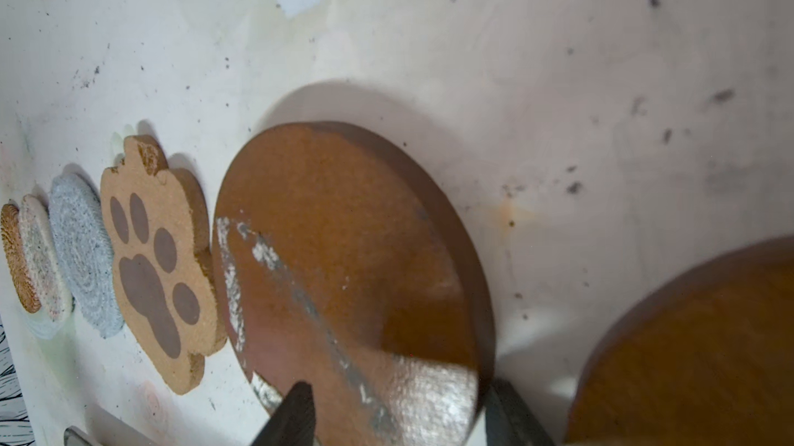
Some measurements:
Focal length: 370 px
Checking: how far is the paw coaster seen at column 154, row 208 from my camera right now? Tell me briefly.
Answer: 17.7 centimetres from the camera.
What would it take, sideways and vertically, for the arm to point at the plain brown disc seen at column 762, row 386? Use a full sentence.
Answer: Move 5.6 centimetres to the right and 3.7 centimetres up to align with the plain brown disc seen at column 762, row 386.
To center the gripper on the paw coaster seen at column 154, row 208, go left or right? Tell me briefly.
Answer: Confirmed: left.
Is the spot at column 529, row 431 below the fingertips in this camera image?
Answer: Yes.
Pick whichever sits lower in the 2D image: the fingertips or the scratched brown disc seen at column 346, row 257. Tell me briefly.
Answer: In the 2D image, the fingertips appear lower than the scratched brown disc seen at column 346, row 257.
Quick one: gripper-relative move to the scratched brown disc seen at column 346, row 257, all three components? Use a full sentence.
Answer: The scratched brown disc seen at column 346, row 257 is 1.3 centimetres to the left, 2.7 centimetres up and 2.1 centimetres forward.
